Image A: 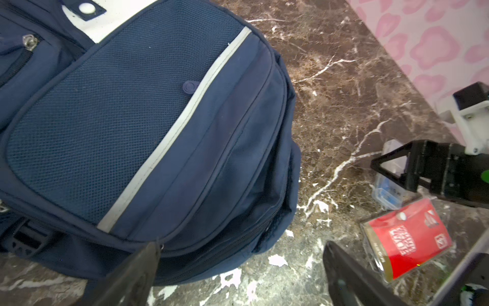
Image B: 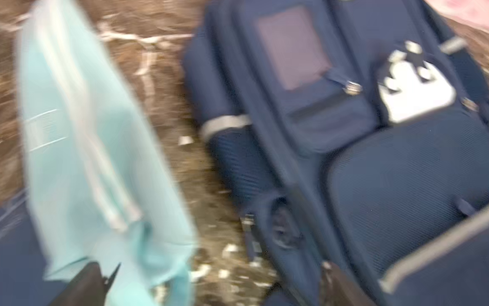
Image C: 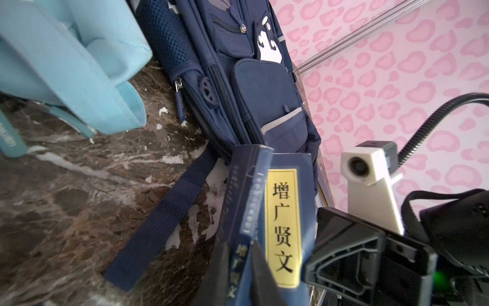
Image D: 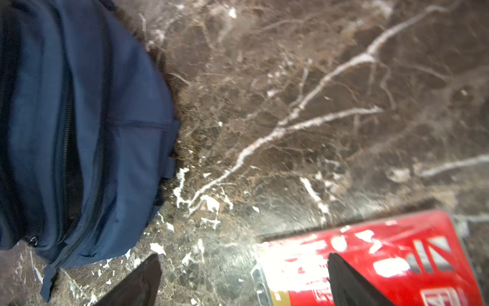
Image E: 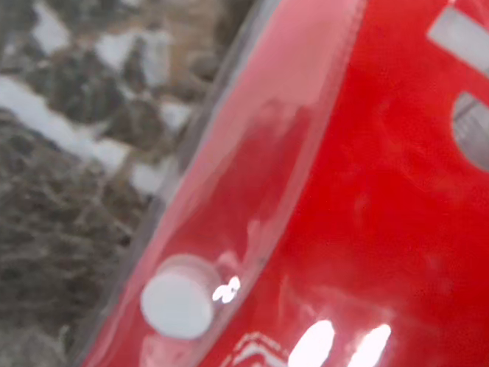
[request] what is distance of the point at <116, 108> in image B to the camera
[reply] Maybe 19.1 centimetres.
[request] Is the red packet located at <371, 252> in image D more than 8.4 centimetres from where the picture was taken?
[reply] Yes.
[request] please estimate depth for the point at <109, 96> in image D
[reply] It's about 17.2 centimetres away.
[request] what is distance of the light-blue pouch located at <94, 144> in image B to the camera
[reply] Close to 19.8 centimetres.
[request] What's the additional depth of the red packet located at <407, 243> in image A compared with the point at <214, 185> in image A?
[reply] It's 10.8 centimetres deeper.
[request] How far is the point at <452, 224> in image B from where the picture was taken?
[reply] Maybe 31.0 centimetres.
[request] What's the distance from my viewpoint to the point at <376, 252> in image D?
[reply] Estimated at 15.0 centimetres.
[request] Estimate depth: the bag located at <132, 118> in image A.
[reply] Somewhere near 15.1 centimetres.
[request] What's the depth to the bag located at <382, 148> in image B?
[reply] Roughly 30.4 centimetres from the viewpoint.
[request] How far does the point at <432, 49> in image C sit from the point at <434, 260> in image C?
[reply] It comes to 78.1 centimetres.
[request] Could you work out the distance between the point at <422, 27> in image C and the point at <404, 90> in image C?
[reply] Around 20.0 centimetres.
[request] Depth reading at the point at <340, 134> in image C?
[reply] I'd estimate 74.3 centimetres.
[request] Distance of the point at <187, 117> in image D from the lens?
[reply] Maybe 22.0 centimetres.
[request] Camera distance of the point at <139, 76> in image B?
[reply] Its depth is about 27.5 centimetres.
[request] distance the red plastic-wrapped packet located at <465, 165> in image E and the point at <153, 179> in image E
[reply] They're about 5.3 centimetres apart.
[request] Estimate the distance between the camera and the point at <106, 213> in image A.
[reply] Its depth is about 12.8 centimetres.
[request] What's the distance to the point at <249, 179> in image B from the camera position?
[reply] I'd say 24.8 centimetres.
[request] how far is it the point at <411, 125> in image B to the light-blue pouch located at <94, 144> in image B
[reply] About 31.6 centimetres apart.
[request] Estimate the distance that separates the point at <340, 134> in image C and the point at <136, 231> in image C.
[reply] 81.4 centimetres or so.
